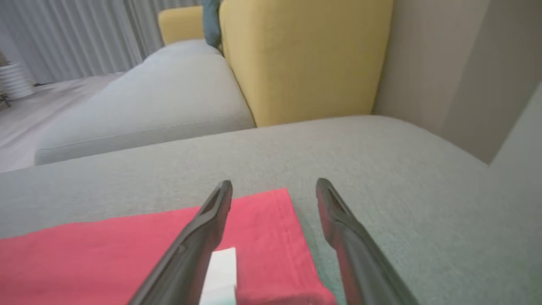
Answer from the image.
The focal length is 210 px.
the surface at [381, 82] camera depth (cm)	52.2
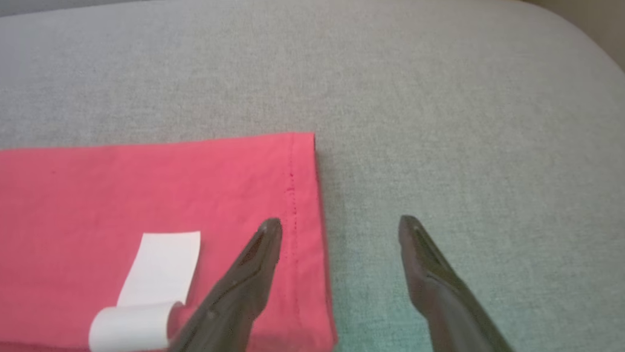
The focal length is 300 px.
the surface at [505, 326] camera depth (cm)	13.1
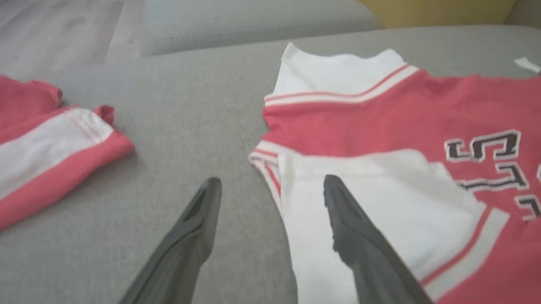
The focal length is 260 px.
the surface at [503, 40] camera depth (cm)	39.6
